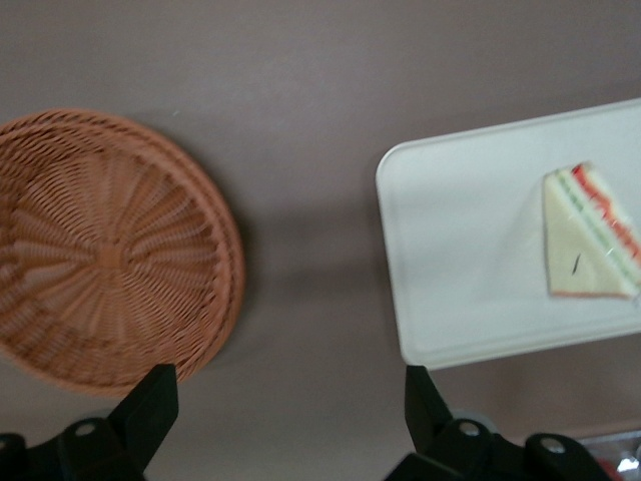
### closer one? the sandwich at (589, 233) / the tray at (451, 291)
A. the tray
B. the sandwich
B.

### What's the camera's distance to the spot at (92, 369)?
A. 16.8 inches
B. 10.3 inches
A.

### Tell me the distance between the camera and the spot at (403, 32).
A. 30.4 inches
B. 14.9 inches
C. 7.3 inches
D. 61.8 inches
B.

